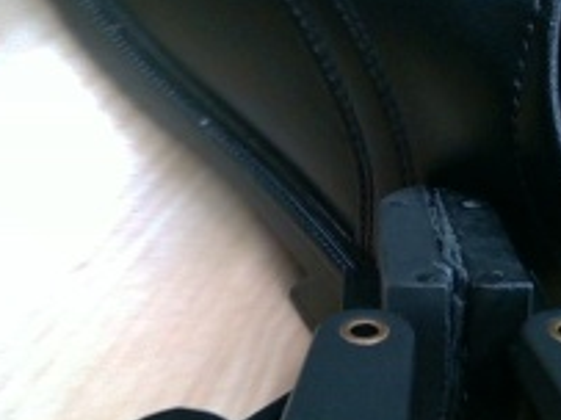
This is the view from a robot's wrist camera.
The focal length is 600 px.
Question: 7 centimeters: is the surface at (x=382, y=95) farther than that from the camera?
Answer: Yes

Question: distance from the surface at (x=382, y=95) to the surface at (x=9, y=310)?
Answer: 9 centimeters

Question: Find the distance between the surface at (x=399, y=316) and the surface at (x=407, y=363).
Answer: 1 centimeter

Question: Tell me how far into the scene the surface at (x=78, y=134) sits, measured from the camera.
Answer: 15 centimeters

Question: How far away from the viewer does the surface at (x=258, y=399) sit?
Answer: 14 centimeters

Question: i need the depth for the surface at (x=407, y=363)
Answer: 7 centimeters

